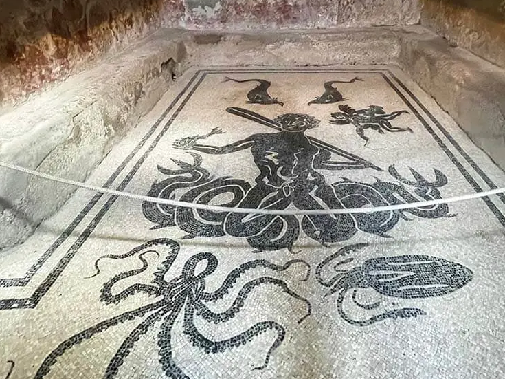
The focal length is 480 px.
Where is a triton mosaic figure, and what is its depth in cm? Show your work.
Position in the image: (286, 187)
Edge pixels: (153, 185), (438, 195)
Apparent size = √((438 − 153)² + (195 − 185)²) = 285 px
Real size ≈ 170.6 cm
Distance from the camera = focal length × real size / apparent size = 480 × 170.6 / 285 = 287.3 cm
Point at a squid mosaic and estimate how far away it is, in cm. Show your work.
Position in the image: (387, 281)
Edge pixels: (321, 283), (473, 276)
Apparent size = √((473 − 321)² + (283 − 276)²) = 152 px
Real size ≈ 71.0 cm
Distance from the camera = focal length × real size / apparent size = 480 × 71.0 / 152 = 224.2 cm
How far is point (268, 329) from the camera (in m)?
2.017
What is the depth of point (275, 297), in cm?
216.0
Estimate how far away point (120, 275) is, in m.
2.284
